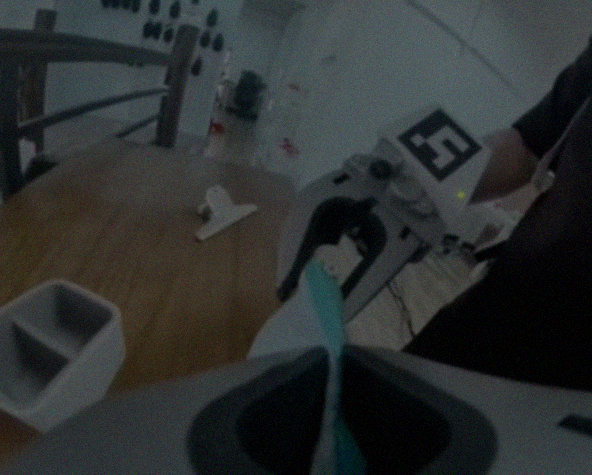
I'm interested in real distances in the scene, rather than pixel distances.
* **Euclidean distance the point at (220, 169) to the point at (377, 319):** 4.1ft
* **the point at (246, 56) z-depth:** 16.0ft
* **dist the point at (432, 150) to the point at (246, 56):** 20.9ft
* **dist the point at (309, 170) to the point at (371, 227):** 6.9ft
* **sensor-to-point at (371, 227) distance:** 0.6ft
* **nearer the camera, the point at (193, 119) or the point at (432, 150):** the point at (432, 150)
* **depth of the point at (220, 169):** 2.3ft
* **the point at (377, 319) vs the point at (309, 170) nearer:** the point at (377, 319)
